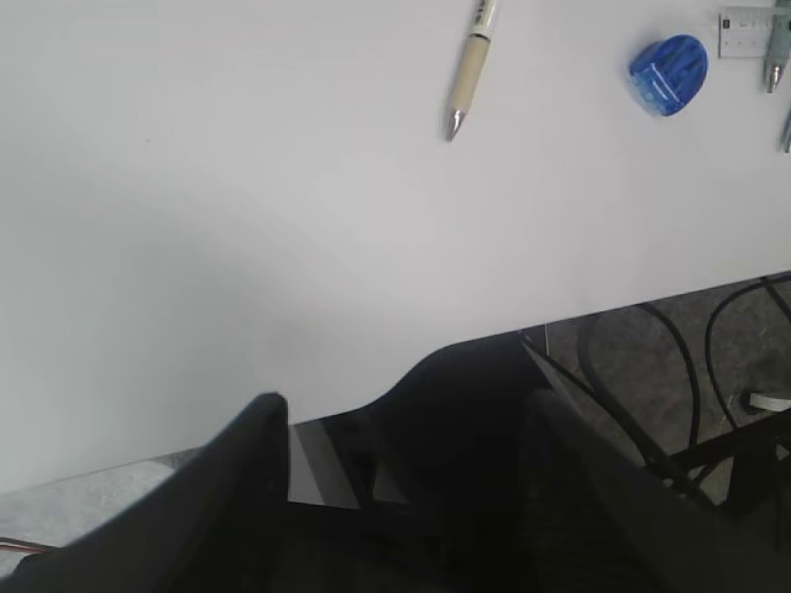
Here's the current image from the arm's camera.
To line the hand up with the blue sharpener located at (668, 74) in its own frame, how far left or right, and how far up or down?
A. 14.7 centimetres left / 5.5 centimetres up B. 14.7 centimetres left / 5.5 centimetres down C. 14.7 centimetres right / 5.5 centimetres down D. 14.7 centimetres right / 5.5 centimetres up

D

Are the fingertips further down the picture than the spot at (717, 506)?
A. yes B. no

B

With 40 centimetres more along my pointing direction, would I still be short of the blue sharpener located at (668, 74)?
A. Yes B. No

B

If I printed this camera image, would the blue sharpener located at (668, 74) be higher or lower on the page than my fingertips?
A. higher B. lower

A

